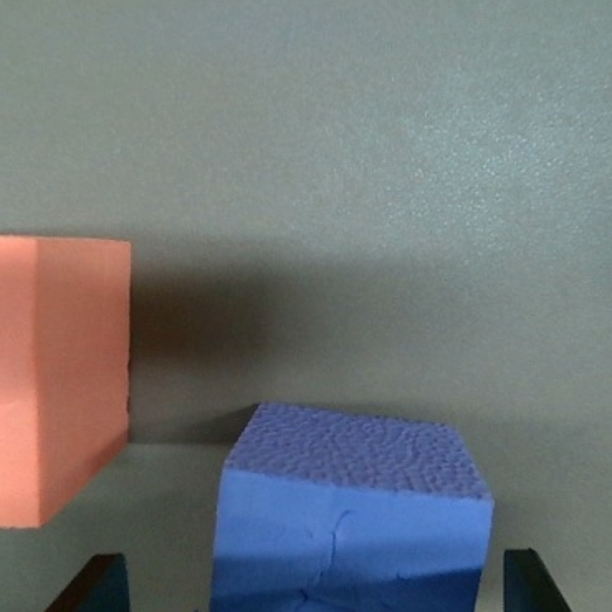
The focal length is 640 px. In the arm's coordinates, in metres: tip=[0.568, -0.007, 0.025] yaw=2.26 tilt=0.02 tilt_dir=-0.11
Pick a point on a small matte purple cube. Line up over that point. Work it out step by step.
Small matte purple cube: at (348, 566)
Where the gripper would land: (317, 559)
Gap right in the image ≈ 0.009 m
Gap up in the image ≈ 0.013 m
Image right, in the arm's axes = (cos(yaw), sin(yaw)) = (cos(2.26), sin(2.26)) = (-0.636, 0.772)
Image up, in the arm's axes = (-sin(yaw), cos(yaw)) = (-0.772, -0.636)
Move = gap right × image right + gap up × image up = 0.009 × (-0.636, 0.772) + 0.013 × (-0.772, -0.636) = (-0.016, -0.001) m
New position = tip + move = (0.568, -0.007) + (-0.016, -0.001) = (0.552, -0.008) m
Distance to move = √((-0.016)² + (-0.001)²) = 0.016 m
Lined up to begin with (within 0.02 m)? 0.016 < 0.02, so yes
